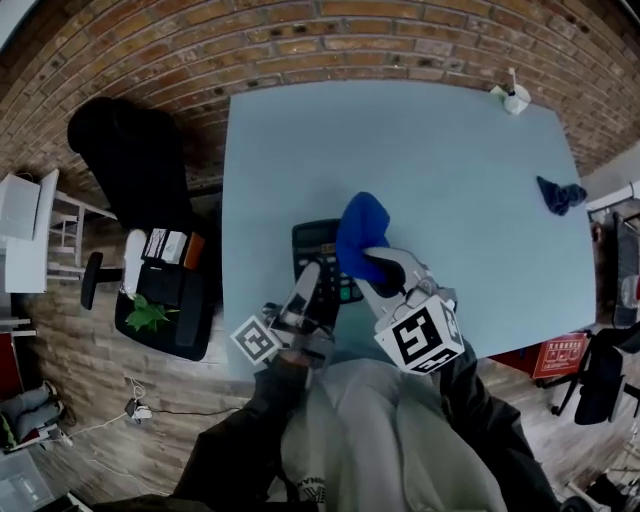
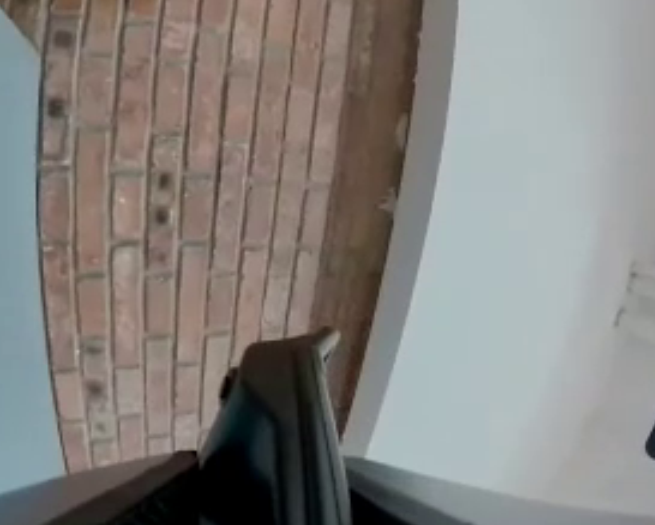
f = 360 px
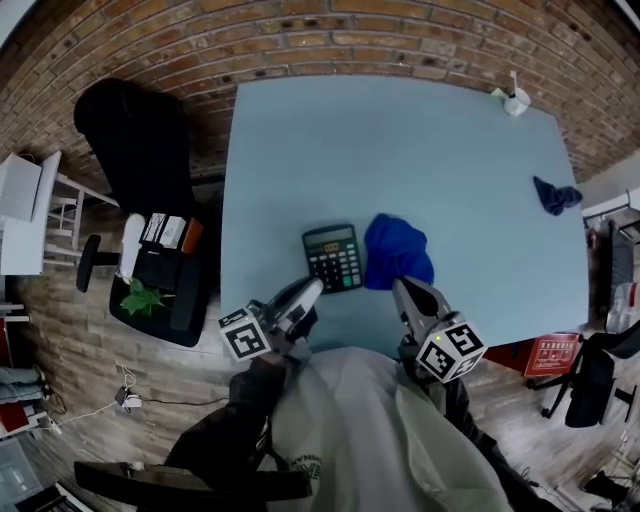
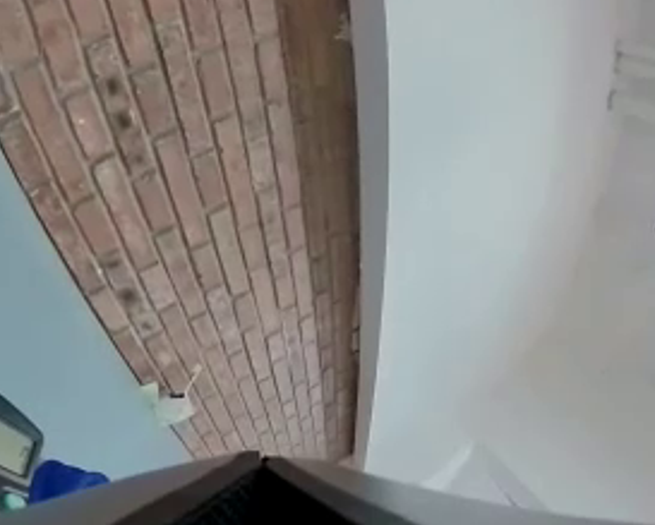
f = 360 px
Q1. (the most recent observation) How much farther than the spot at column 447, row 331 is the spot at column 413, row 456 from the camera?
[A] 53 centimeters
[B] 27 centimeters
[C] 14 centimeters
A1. [A]

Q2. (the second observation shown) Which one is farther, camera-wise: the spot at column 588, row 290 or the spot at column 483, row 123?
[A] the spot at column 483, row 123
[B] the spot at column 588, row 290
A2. [B]

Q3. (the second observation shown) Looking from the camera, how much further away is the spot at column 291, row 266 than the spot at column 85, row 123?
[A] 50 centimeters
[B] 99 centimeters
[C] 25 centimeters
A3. [C]

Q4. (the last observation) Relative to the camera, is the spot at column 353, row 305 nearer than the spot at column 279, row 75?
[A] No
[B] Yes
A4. [A]

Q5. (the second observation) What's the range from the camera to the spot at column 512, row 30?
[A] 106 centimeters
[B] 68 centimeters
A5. [B]

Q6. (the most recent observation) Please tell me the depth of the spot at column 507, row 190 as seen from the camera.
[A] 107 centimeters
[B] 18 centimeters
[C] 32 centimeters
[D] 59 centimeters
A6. [A]

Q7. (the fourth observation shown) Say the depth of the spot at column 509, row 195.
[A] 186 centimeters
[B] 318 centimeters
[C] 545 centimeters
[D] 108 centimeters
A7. [D]

